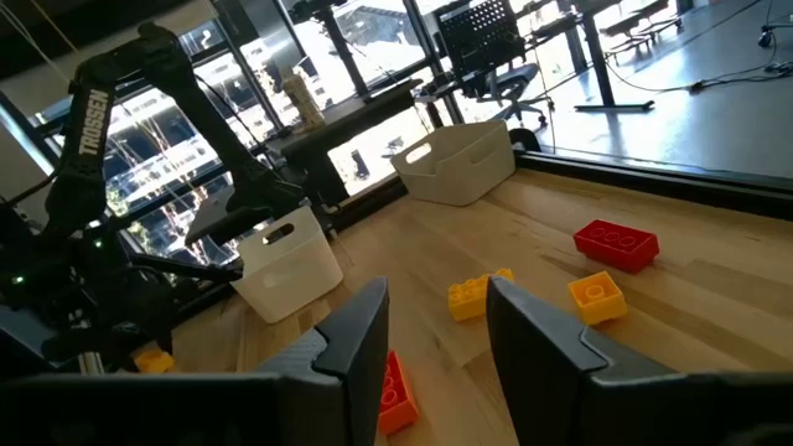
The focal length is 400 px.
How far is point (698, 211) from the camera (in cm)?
37.0
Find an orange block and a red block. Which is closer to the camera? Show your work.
Orange block: at (599, 297), depth ≈ 30.1 cm
Red block: at (623, 247), depth ≈ 33.9 cm
Depths: 30.1 < 33.9
Answer: orange block
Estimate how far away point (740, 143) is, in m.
1.925
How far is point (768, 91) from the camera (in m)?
2.254
